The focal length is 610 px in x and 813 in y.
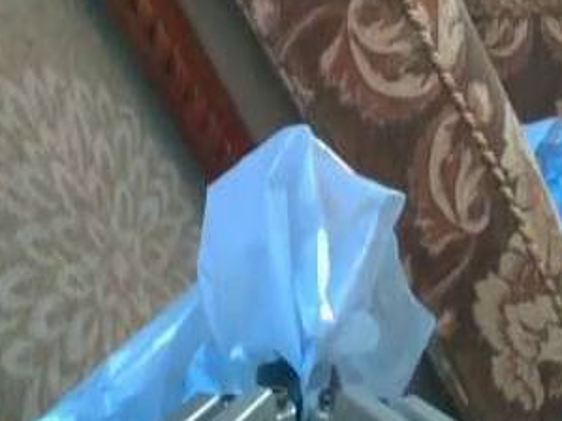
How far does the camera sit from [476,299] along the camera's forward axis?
83.5 cm

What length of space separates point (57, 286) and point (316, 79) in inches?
14.01

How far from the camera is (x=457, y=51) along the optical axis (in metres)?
0.758

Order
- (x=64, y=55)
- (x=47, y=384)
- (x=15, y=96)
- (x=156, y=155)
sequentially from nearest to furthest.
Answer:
1. (x=47, y=384)
2. (x=15, y=96)
3. (x=64, y=55)
4. (x=156, y=155)

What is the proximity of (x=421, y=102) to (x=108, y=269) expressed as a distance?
42.5 cm

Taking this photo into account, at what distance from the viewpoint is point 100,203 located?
809mm

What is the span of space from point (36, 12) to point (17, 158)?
199 mm

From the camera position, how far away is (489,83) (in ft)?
2.605

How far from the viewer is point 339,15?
2.363 feet

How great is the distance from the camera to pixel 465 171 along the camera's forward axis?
2.568ft

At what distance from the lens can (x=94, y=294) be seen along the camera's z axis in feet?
2.452

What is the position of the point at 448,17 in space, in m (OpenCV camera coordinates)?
(0.206, -0.179, 0.753)

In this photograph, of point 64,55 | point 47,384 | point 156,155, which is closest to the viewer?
point 47,384

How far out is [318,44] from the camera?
73.1 cm

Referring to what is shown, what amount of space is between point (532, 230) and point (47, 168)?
63.3 centimetres

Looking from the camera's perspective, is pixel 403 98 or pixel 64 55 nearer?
pixel 403 98

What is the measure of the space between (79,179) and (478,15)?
37.06 inches

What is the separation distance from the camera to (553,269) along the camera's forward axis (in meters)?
0.852

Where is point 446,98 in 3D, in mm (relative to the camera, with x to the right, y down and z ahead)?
(203, -104, 755)

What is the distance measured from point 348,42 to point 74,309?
400mm

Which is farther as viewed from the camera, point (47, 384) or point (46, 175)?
point (46, 175)

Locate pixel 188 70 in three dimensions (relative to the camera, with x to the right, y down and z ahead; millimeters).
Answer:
(-129, -147, 848)
